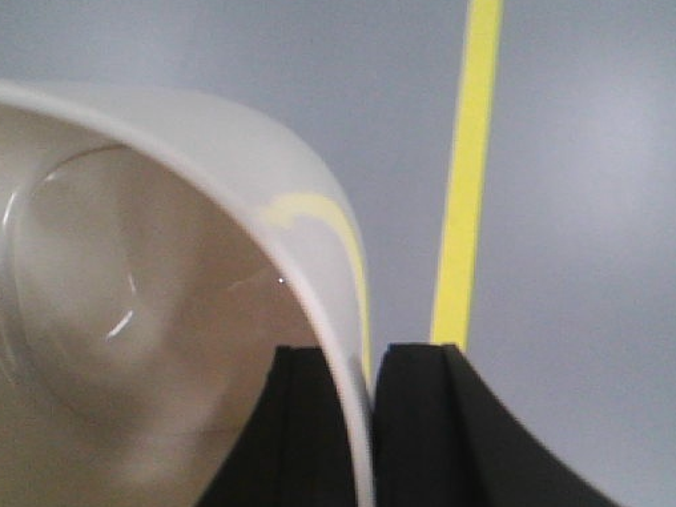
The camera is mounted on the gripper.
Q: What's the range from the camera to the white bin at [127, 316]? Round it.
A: Around 20 centimeters.
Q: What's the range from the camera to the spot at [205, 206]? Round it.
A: Around 18 centimeters.
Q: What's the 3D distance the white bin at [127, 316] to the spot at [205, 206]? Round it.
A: Around 5 centimeters.
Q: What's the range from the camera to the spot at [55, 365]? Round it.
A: Around 19 centimeters.
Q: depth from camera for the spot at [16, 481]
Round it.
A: Around 17 centimeters.
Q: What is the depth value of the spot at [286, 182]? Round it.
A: Around 11 centimeters.
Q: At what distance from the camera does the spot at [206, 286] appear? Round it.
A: Around 19 centimeters.
